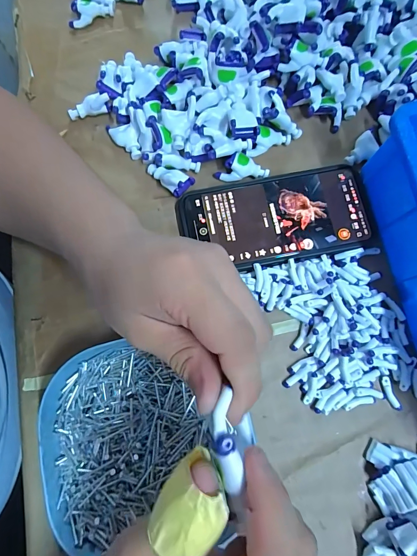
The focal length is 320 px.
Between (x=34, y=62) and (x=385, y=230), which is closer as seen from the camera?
(x=385, y=230)

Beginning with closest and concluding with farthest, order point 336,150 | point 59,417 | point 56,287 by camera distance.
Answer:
point 59,417 → point 56,287 → point 336,150

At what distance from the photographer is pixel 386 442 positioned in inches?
9.86

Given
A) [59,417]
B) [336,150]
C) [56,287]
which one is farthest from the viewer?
[336,150]

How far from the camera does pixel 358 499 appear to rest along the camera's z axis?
244mm

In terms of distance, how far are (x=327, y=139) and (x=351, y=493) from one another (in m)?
0.31

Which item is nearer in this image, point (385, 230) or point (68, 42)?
point (385, 230)

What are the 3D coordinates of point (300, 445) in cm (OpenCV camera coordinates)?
(7.0, 12.8, 24.9)

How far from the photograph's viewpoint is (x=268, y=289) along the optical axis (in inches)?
10.31

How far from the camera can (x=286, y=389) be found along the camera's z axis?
258mm

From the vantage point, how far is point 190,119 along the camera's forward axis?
11.16 inches

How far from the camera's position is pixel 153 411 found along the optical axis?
0.24 meters

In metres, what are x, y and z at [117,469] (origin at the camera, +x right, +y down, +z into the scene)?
(-0.063, 0.131, 0.222)

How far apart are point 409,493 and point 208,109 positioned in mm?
334

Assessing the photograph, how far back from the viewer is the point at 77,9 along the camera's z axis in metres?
0.32

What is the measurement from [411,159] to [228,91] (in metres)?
0.16

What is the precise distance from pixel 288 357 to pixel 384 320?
0.273 ft

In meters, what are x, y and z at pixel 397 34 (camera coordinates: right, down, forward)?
(0.182, -0.234, 0.303)

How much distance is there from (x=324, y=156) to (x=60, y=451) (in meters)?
0.34

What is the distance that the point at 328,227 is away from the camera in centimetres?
27.6

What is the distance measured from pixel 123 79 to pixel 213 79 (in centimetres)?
9.3

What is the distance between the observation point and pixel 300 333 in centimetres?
26.5

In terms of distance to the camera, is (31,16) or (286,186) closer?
(286,186)
